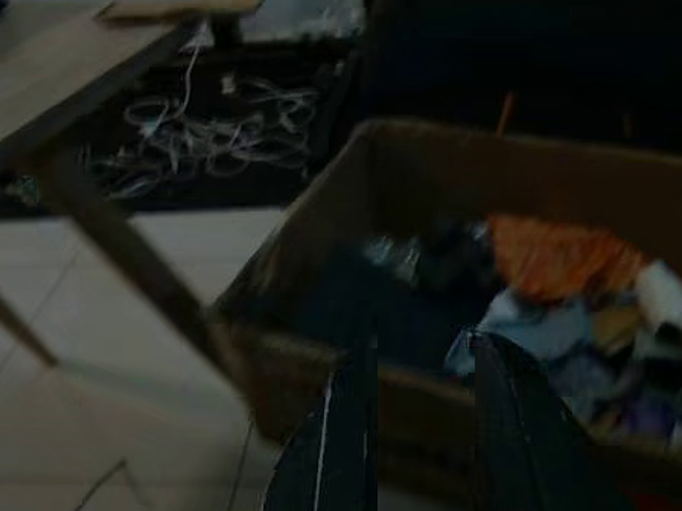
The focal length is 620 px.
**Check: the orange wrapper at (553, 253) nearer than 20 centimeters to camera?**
No

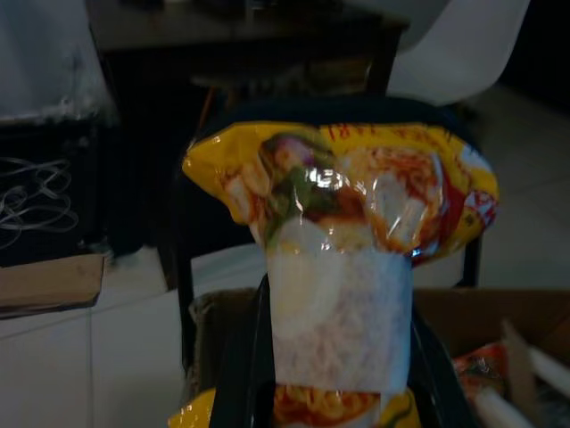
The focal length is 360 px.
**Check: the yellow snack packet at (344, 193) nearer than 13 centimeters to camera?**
Yes

